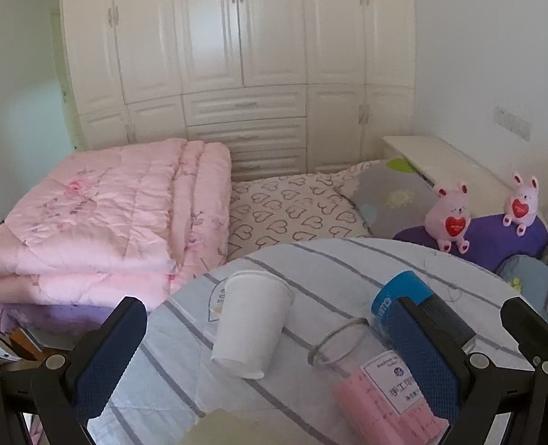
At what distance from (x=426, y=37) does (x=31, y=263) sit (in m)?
2.373

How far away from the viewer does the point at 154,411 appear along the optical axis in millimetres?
223

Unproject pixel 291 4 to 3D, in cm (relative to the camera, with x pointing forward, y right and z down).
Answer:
(145.2, 12.4, -135.5)

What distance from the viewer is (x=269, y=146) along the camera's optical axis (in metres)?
1.951

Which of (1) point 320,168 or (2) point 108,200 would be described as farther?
(1) point 320,168

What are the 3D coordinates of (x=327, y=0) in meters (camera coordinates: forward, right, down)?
(1.444, 0.358, -1.408)

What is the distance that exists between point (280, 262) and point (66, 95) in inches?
136.83

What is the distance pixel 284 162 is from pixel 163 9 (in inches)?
53.13

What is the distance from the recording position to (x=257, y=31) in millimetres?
1535

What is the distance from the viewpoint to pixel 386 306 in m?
0.279

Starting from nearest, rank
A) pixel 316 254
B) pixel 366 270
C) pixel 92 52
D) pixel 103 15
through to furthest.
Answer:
pixel 366 270 → pixel 316 254 → pixel 103 15 → pixel 92 52

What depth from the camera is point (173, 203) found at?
0.960 m

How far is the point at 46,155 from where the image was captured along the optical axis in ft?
7.412

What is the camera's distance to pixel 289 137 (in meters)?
1.937

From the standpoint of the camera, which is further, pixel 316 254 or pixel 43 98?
pixel 43 98

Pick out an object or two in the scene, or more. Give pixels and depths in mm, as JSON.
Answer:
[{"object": "white paper cup", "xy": [249, 323], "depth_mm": 261}, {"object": "pink quilt", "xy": [106, 226], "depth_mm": 791}, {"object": "striped round table", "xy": [309, 268], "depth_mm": 391}]

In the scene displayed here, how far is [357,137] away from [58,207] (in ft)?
6.152

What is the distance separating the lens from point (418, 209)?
103.6cm
